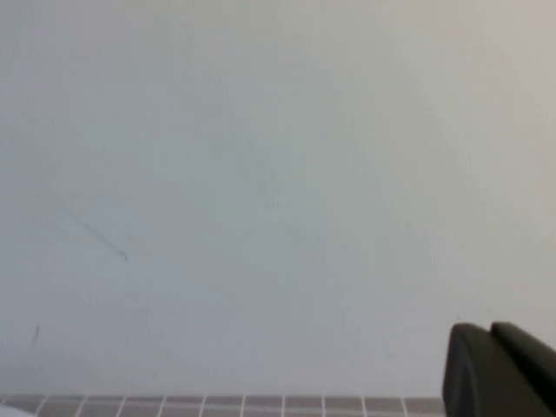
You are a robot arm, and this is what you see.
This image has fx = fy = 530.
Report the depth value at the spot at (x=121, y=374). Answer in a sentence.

The camera is 66 cm from the spot at (x=121, y=374).

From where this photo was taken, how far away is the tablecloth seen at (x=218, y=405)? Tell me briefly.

Around 65 cm.

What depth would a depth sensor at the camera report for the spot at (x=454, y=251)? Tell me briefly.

Depth: 61 cm.

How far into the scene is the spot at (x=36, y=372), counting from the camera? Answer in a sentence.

I'd estimate 66 cm.

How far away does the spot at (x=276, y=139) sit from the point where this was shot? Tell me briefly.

Close to 57 cm.

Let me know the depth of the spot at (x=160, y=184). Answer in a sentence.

I'd say 59 cm.

